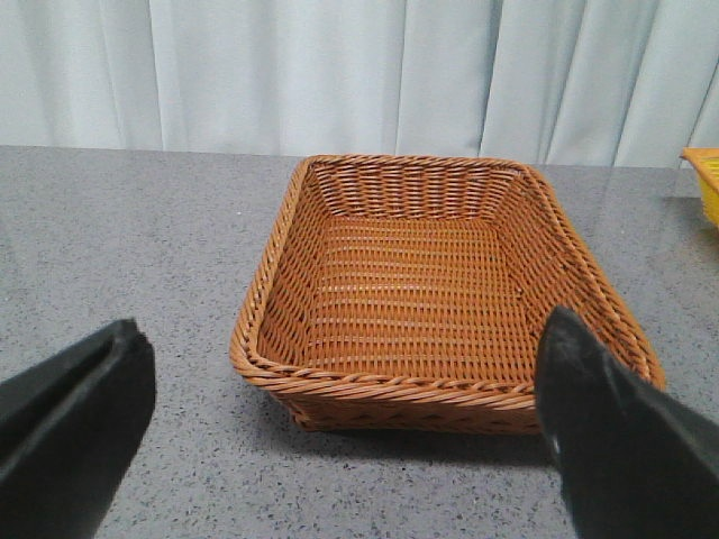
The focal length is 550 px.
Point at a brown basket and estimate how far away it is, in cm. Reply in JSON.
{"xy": [437, 292], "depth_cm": 46.2}
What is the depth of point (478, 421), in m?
0.324
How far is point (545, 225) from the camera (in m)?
0.470
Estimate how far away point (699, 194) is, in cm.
69.0
